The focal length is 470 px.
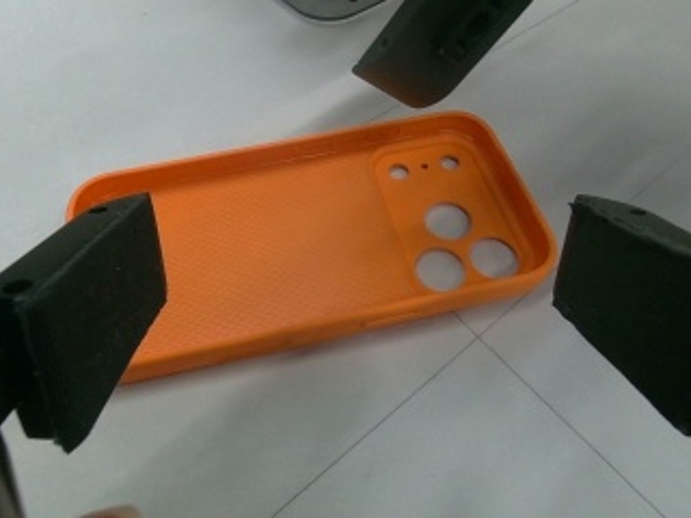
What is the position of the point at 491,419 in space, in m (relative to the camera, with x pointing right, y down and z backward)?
(0.041, 0.046, -0.134)

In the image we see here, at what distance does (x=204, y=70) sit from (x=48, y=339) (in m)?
0.177

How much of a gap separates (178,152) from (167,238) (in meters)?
0.043

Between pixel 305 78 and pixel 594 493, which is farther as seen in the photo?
pixel 305 78

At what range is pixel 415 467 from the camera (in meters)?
0.126

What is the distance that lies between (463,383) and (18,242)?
156 mm

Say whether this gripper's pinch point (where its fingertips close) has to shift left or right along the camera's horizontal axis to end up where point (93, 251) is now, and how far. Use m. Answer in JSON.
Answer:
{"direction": "left", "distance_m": 0.041}

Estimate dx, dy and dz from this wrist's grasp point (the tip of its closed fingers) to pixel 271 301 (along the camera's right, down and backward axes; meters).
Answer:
(-0.024, 0.018, -0.041)

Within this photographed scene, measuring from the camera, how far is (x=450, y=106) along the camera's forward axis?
203 mm

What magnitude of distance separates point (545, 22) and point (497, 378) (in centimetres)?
19.1

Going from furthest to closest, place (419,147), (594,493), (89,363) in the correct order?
1. (419,147)
2. (594,493)
3. (89,363)

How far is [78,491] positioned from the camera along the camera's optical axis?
4.69 inches

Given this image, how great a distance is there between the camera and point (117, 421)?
0.422 feet

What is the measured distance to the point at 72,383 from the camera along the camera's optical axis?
0.068 m

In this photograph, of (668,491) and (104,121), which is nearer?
(668,491)

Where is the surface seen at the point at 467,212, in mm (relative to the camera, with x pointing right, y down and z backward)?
(44, -17, -171)

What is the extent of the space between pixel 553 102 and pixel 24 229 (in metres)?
0.218

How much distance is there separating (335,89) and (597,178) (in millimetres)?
113

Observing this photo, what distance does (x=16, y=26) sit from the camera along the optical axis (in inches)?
8.78

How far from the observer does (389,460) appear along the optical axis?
127 mm

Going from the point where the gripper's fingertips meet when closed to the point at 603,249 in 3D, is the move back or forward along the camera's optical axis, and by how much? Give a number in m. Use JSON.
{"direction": "back", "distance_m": 0.037}

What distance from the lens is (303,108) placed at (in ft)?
0.651

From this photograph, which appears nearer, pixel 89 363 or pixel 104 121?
pixel 89 363

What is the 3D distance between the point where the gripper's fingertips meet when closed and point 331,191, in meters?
0.068

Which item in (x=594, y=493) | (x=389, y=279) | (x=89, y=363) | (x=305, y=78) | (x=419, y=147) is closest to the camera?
(x=89, y=363)

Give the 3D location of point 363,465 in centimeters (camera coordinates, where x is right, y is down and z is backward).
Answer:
(0.5, 5.6, -12.6)

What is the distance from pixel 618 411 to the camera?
13.7 centimetres
